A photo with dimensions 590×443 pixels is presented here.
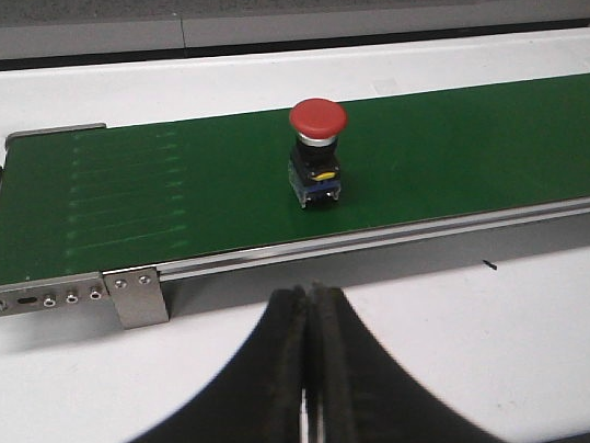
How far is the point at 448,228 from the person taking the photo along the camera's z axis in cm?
40.0

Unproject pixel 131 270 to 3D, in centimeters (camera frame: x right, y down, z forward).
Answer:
(-10.8, 3.2, 36.0)

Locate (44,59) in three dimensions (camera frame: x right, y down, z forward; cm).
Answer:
(-28.5, -18.4, 61.6)

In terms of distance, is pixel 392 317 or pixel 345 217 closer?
pixel 345 217

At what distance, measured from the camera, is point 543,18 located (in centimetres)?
69.2

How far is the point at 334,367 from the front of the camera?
0.282 feet

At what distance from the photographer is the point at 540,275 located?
1.460 ft

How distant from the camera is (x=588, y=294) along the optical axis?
1.426 feet

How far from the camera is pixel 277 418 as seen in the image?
0.233 ft

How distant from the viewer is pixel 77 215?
0.389 m

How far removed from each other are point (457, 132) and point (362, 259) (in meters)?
0.136

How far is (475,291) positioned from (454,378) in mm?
80

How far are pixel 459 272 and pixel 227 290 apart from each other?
0.628 ft

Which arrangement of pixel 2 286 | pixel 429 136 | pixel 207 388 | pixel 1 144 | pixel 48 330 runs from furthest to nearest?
1. pixel 1 144
2. pixel 429 136
3. pixel 48 330
4. pixel 2 286
5. pixel 207 388

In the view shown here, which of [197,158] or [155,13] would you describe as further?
[155,13]

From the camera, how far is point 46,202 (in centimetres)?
39.6

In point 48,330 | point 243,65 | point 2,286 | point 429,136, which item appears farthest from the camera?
point 243,65

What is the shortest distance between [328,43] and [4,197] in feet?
1.382

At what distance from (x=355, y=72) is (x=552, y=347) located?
0.371m

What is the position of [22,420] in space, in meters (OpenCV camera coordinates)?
(-0.178, 0.129, 0.362)

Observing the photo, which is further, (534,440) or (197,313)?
(197,313)

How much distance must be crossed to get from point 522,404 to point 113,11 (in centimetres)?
54.0

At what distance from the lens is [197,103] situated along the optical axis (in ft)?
1.909
